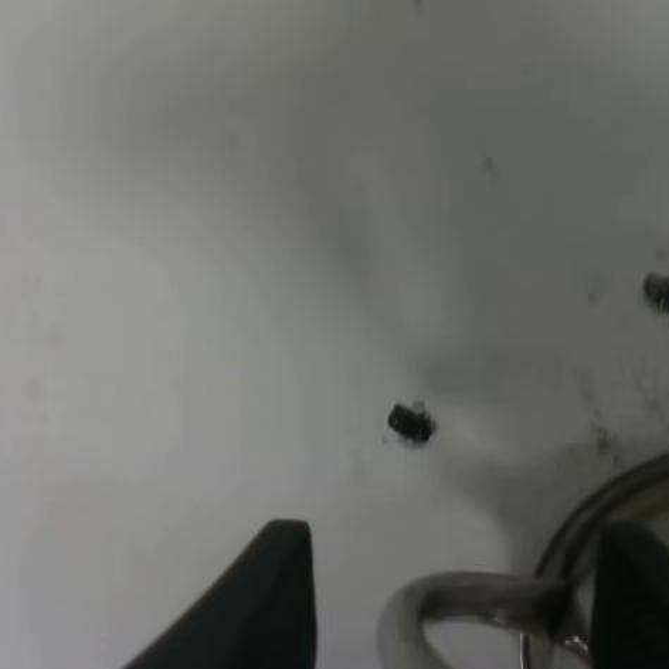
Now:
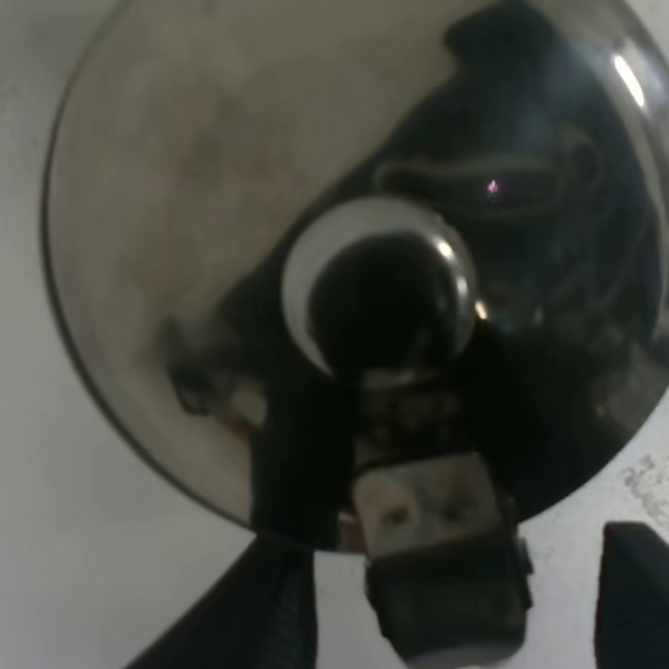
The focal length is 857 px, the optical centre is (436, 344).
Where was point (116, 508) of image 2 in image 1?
out of view
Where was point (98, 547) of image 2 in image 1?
out of view
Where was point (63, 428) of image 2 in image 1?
out of view
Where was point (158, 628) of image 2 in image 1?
out of view
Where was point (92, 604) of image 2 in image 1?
out of view
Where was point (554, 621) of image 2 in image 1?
out of view
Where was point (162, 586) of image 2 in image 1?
out of view
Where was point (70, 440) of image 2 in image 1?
out of view
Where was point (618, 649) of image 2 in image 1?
on the gripper
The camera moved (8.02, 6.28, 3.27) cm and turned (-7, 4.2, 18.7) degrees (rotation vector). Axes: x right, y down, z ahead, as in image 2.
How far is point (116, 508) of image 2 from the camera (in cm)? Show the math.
Match in image 1: out of view, so can't triangulate
Estimated depth ≈ 19.6 cm
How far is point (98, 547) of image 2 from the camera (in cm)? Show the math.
Match in image 1: out of view, so can't triangulate
Estimated depth ≈ 19.8 cm
